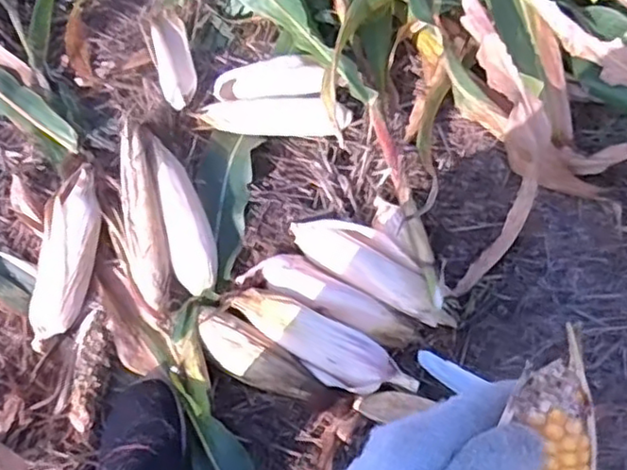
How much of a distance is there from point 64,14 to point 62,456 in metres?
0.771

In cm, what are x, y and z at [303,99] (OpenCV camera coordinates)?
(-1.6, -22.1, 109.0)

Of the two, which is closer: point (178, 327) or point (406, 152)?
point (178, 327)

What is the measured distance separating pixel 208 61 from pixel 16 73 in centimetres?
31.1

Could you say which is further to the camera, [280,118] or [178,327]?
[280,118]

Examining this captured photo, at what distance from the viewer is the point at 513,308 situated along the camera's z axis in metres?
0.887

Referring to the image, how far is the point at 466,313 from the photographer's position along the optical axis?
2.879ft

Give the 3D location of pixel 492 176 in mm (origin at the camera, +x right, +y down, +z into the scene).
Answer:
(274, -90, 1024)

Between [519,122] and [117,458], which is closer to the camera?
[117,458]

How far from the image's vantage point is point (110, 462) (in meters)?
0.773

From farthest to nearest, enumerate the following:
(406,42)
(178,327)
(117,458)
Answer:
1. (406,42)
2. (178,327)
3. (117,458)

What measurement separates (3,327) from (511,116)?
753 millimetres

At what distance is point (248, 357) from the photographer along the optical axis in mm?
845

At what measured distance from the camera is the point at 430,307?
2.830ft

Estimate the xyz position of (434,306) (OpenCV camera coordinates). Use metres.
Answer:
(0.156, 0.092, 0.863)

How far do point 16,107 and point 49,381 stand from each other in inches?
17.95

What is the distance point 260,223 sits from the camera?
975mm

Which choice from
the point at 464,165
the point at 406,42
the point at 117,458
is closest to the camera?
the point at 117,458

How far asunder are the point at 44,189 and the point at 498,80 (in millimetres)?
681

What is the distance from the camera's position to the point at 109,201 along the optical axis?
957 mm

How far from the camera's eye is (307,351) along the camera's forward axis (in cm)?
84.1

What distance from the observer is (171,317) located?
2.872 feet

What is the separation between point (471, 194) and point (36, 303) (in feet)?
2.081
